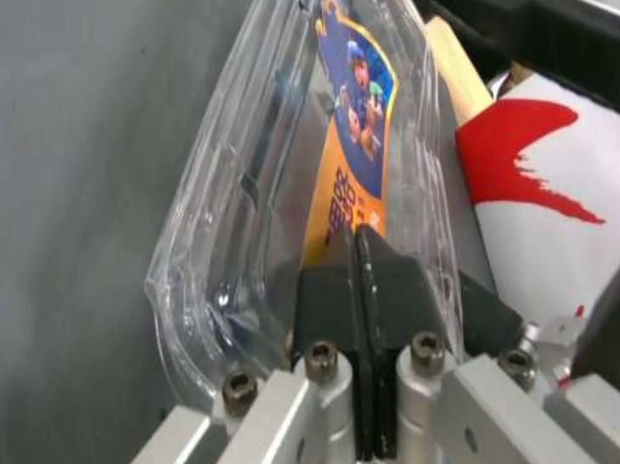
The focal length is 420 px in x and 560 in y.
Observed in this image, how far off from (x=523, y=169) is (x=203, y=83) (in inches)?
11.11

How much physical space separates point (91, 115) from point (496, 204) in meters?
0.322

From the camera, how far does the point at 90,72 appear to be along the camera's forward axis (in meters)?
0.117

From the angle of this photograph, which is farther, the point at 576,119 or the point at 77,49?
the point at 576,119

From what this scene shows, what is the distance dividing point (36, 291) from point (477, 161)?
1.183ft

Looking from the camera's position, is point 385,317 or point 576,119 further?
point 576,119

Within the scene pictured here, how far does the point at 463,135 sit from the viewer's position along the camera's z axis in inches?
15.63

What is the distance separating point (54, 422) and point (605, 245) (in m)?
0.317

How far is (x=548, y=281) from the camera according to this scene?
30.1 centimetres

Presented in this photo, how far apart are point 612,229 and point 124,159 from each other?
301 mm

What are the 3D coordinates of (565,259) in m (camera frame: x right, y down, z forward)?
(0.183, 0.015, 0.293)

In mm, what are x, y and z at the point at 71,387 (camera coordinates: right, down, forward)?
(-50, 24, 89)

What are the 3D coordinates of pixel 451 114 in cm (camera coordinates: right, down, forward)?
(15.1, -9.4, 43.9)

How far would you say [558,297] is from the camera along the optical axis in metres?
0.293

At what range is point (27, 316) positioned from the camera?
3.41 inches

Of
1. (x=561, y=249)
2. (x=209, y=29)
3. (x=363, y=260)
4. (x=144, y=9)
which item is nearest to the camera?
(x=363, y=260)

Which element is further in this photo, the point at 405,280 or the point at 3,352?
the point at 405,280

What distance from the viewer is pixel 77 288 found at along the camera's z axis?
3.77 inches

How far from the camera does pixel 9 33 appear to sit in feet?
0.340

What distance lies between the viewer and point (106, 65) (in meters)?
0.123

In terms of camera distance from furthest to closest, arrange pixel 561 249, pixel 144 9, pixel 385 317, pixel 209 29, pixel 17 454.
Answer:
pixel 561 249 > pixel 209 29 > pixel 144 9 > pixel 385 317 > pixel 17 454

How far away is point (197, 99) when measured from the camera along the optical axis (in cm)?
14.7

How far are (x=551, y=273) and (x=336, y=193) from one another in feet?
0.760
